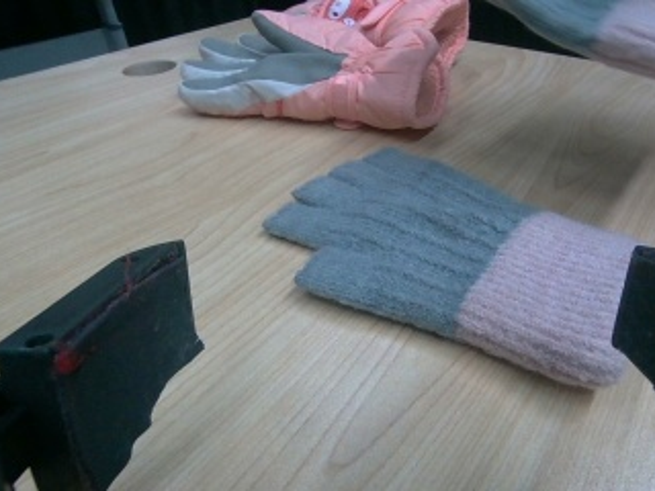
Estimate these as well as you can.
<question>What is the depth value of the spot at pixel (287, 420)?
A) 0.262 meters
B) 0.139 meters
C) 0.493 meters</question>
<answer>B) 0.139 meters</answer>
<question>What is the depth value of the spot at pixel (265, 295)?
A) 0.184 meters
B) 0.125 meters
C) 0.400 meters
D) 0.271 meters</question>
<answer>A) 0.184 meters</answer>
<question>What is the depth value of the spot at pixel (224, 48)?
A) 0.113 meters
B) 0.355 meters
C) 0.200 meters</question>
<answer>B) 0.355 meters</answer>
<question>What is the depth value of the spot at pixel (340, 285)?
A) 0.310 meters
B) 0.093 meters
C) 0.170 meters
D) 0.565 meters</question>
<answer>C) 0.170 meters</answer>
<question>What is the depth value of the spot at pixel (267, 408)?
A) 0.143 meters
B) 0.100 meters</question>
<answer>A) 0.143 meters</answer>
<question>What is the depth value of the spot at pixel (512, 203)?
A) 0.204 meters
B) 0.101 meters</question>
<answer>A) 0.204 meters</answer>
